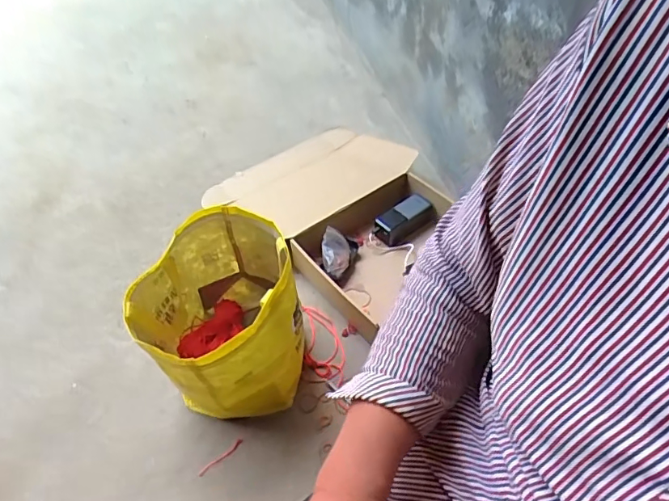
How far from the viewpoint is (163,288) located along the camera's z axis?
77.1 centimetres

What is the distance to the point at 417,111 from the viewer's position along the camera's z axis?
117.0 centimetres

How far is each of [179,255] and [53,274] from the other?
0.401 meters

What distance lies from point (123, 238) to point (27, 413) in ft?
1.255

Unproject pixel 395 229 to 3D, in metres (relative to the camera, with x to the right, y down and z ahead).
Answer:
(0.126, -0.042, 1.008)

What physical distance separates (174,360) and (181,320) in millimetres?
239

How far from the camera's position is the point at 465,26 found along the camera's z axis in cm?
89.7

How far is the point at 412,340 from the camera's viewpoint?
0.379 meters

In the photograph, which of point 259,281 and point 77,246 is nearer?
point 259,281

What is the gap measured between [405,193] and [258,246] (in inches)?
15.24

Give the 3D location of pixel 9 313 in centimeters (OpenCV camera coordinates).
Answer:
(-62.4, 12.0, 94.4)

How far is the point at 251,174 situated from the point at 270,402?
0.539m

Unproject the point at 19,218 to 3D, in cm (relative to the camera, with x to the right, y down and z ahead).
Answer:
(-69.1, -7.0, 108.0)

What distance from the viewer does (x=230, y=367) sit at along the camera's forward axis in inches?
26.05

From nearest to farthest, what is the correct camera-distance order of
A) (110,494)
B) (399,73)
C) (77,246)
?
(110,494)
(77,246)
(399,73)

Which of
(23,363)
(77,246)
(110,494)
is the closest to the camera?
(110,494)

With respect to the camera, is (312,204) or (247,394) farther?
(312,204)

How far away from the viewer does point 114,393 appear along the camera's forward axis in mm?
856

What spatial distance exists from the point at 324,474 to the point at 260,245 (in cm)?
50.4

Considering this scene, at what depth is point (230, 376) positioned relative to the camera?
0.680 metres

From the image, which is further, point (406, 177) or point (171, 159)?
point (171, 159)

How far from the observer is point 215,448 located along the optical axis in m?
0.780

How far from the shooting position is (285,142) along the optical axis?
123.6 cm
